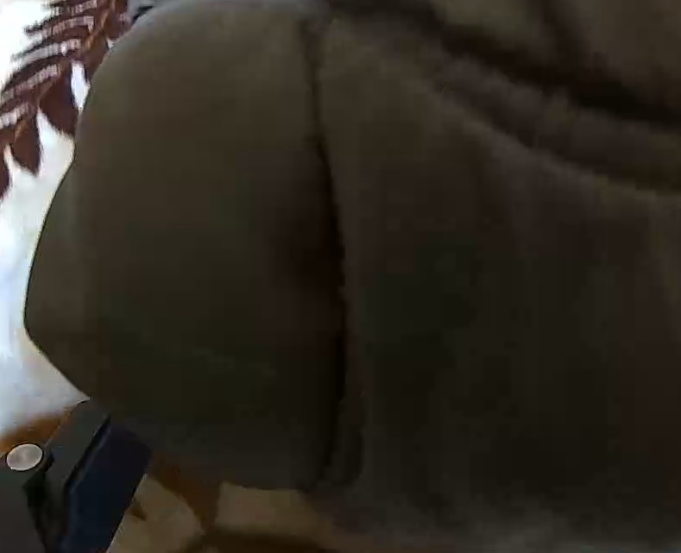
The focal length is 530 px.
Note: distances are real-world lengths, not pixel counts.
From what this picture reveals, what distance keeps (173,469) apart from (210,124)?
0.098 m

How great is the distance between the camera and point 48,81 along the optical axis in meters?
0.164

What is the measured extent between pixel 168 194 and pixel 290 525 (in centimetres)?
9.1

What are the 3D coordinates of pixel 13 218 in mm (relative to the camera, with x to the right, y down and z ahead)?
(-106, -15, 148)

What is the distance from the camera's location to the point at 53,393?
0.126 meters

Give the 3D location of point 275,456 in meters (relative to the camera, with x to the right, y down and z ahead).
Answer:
(-0.007, 0.021, 0.058)

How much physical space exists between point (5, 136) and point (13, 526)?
150 mm

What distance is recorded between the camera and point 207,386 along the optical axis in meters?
0.054

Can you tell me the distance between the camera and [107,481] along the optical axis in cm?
8.2

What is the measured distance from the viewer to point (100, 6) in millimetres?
174

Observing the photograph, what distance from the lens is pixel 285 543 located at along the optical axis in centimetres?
11.0

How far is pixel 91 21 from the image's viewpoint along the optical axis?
171 millimetres

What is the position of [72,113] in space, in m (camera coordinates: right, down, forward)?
(-0.092, -0.052, 0.159)

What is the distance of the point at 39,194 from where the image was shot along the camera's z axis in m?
0.150

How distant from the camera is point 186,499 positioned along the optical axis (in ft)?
0.378
